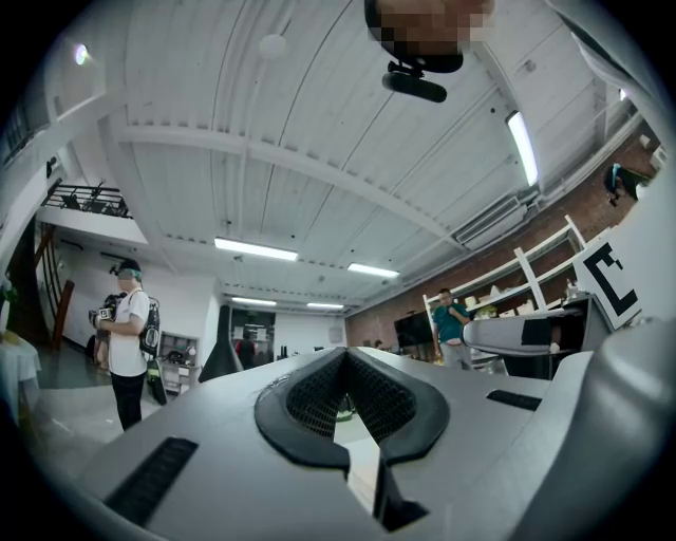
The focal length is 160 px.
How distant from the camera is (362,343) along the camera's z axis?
5.57 m

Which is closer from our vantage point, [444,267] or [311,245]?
[311,245]

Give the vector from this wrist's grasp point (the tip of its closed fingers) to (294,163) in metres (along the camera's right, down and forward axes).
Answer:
(-0.485, -1.084, 1.247)

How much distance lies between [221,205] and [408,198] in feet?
8.57

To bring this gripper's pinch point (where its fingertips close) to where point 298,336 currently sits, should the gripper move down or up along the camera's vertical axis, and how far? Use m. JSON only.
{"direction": "down", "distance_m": 2.189}

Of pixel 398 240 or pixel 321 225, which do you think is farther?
pixel 398 240

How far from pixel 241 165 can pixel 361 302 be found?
532.8 centimetres

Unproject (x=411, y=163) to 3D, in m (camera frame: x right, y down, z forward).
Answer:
(0.800, -1.244, 1.597)

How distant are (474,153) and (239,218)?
311.7cm

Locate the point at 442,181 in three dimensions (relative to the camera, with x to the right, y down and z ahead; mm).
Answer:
(1336, -1189, 1804)

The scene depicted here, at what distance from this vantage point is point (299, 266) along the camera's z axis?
3443 mm

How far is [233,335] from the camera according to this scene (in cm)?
438.4

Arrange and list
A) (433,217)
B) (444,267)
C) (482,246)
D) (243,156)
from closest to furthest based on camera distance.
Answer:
(243,156)
(433,217)
(482,246)
(444,267)

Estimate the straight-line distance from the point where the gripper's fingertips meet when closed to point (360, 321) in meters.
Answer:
6.22

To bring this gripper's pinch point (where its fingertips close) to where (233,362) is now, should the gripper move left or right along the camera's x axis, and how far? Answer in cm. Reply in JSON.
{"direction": "left", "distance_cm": 30.3}

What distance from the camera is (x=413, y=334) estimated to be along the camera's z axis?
358.7 centimetres

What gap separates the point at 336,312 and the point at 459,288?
4.00 meters

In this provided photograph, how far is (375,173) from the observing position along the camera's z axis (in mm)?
1729

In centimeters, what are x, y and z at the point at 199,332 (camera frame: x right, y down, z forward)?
(-306.5, 135.2, 258.8)

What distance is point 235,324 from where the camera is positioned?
4.52 m

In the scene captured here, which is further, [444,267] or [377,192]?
[444,267]

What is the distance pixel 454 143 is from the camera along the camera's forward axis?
4.326 feet

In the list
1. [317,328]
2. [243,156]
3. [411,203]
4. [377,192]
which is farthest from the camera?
[317,328]

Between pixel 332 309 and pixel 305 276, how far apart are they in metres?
2.01

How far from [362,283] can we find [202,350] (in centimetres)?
430.1

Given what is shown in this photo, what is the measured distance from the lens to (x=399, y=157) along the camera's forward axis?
154.6 centimetres

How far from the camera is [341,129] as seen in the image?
1.26 m
